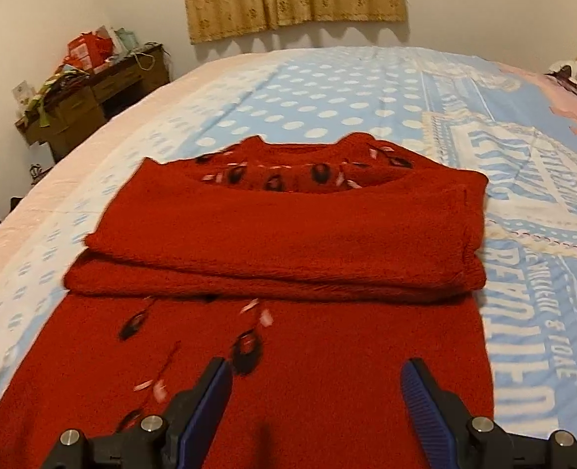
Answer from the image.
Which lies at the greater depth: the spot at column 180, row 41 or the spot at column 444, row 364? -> The spot at column 180, row 41
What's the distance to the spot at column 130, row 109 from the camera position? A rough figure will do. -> About 871 millimeters
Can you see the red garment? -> Yep
